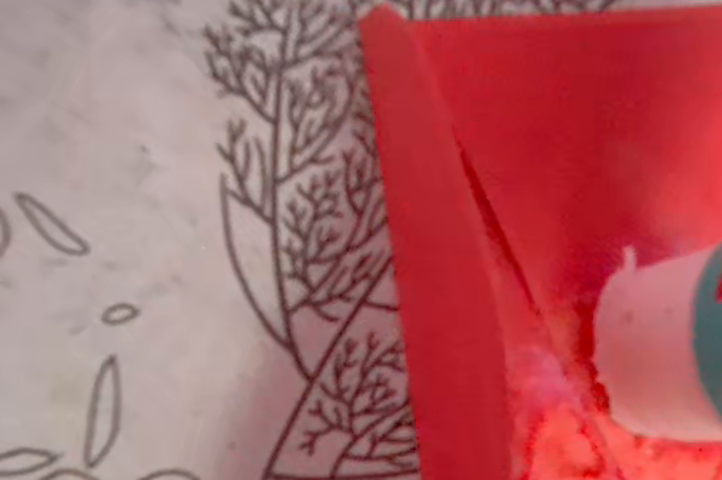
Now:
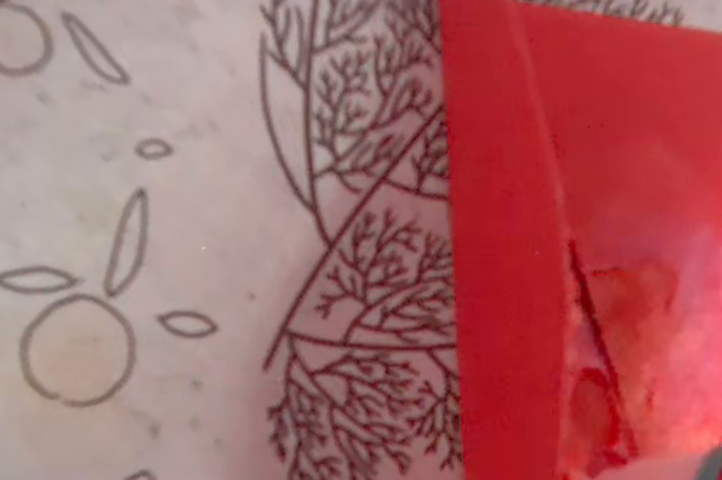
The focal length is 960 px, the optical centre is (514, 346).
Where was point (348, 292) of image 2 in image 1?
[333, 425]
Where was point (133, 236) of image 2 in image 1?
[107, 403]
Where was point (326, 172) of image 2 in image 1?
[301, 305]
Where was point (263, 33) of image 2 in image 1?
[222, 173]
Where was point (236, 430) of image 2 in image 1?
out of view
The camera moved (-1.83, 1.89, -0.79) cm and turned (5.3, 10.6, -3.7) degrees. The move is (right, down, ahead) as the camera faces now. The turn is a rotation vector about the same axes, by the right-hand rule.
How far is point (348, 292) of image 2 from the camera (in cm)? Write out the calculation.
Same point in image 1: (333, 425)
Lens distortion: small
Corrected for the turn = (333, 425) rotated by (-5.3, -10.6, 3.7) degrees = (129, 504)
Shift in x = 129 - 348 = -219 px
Pixels from centre = 129 - 514 = -385 px
Depth = (focal length · move right - pixels from centre · move ahead) / shift = (960 · (-1.83) - (-385) · (-0.79)) / (-219) = (-1756.8 - 304.15) / (-219) = -2060.95 / (-219) = 9.4 cm
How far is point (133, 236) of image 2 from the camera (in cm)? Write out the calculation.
Same point in image 1: (107, 403)
Lens distortion: small
Corrected for the turn = (107, 403) rotated by (-5.3, -10.6, 3.7) degrees = (-135, 468)
Shift in x = -135 - 133 = -268 px
Pixels from centre = -135 - 514 = -649 px
Depth = (focal length · move right - pixels from centre · move ahead) / shift = (960 · (-1.83) - (-649) · (-0.79)) / (-268) = (-1756.8 - 512.71) / (-268) = -2269.51 / (-268) = 8.5 cm
